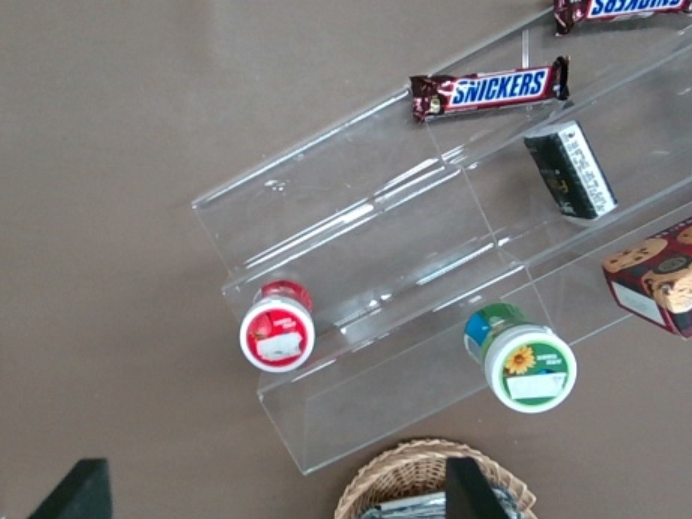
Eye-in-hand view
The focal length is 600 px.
[request] How far from the camera would you say the brown table seen at 132,41 is (inches)? Tell me briefly.
[reply] About 21.0 inches.
[request] Estimate how far from the lens the red-lidded cup is. (in inches) Tell me briefly.
[reply] Depth: 15.7 inches.
[request] The point at 123,71 is how far from the camera (inches)? Tell me briefly.
[reply] 21.2 inches from the camera.
[request] Quick one: depth of the green-lidded cup (inches)? Tell me briefly.
[reply] 14.2 inches or so.
[request] What's the range from the camera to the point at 440,45 (inches)? Tell me briefly.
[reply] Looks like 21.6 inches.
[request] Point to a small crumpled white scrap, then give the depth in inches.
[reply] There isn't a small crumpled white scrap in this view.
